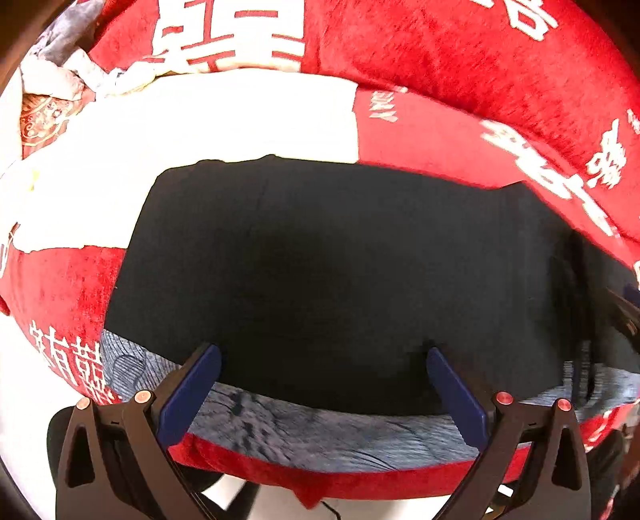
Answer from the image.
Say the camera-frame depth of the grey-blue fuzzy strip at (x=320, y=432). About 0.102 m.
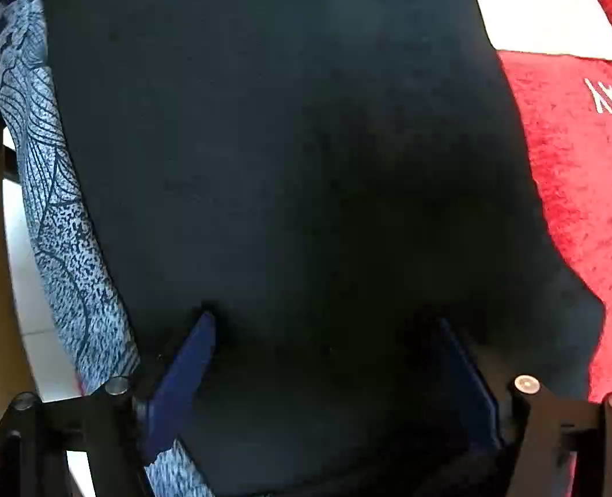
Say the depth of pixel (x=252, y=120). About 0.112 m.
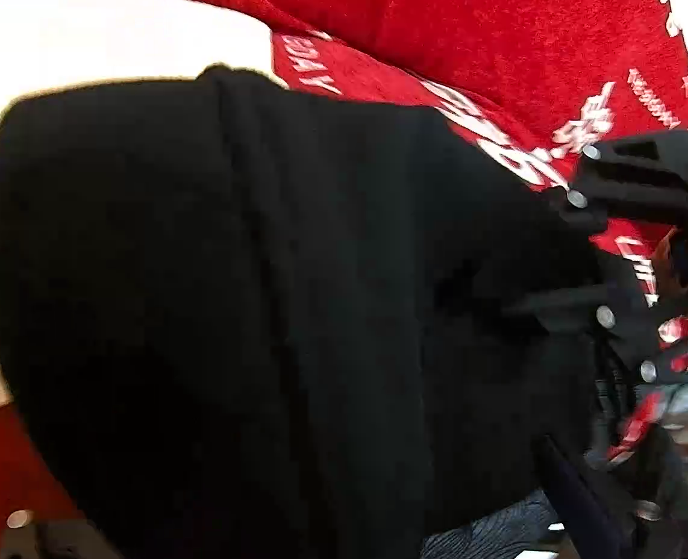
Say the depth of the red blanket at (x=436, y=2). About 0.352 m.
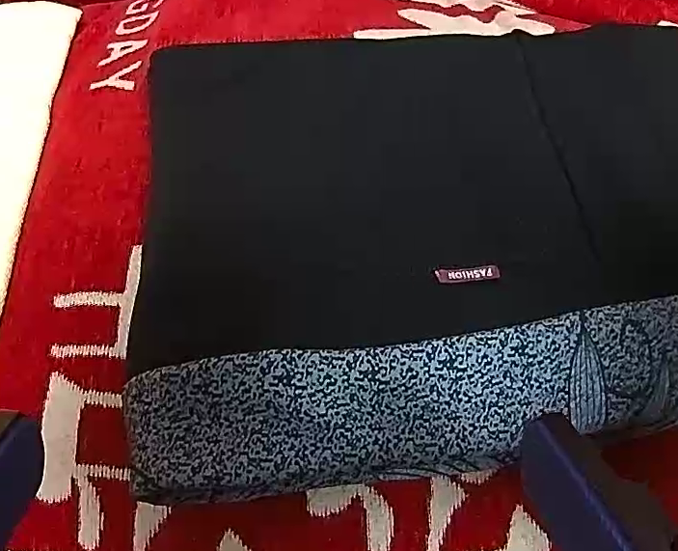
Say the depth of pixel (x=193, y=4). About 0.415 m.
